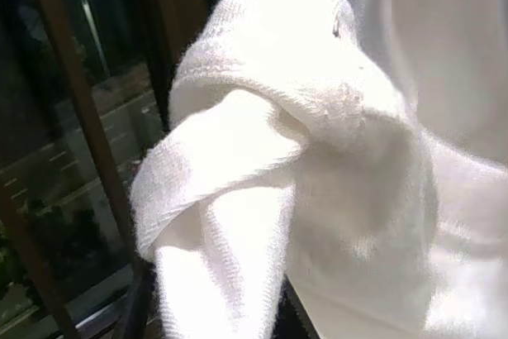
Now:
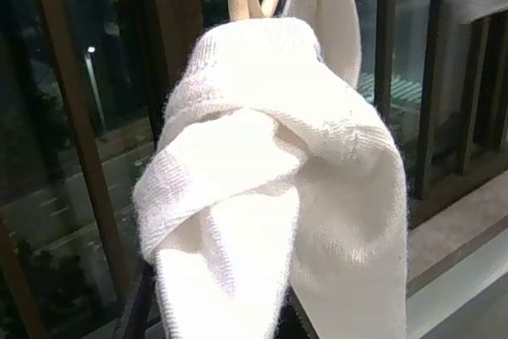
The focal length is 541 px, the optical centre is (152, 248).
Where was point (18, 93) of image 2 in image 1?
[13, 46]
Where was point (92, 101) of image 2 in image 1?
[92, 48]
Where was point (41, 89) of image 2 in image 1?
[37, 38]
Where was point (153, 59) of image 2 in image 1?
[149, 0]
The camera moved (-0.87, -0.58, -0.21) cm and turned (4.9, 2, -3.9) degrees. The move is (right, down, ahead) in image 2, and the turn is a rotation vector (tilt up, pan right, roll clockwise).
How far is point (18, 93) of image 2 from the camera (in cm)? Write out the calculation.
Match in image 1: (13, 46)
Lens distortion: small
Without the rotation = (13, 46) rotated by (-4.9, -2, 3.9) degrees = (9, 86)
Disparity in x = 9 - 18 = -9 px, too small to triangulate
Depth by eye ≈ 58.5 cm
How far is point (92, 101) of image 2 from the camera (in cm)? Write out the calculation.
Match in image 1: (92, 48)
Lens distortion: small
Without the rotation = (92, 48) rotated by (-4.9, -2, 3.9) degrees = (87, 94)
Disparity in y = 94 - 101 = -7 px, too small to triangulate
Depth by eye ≈ 63.6 cm
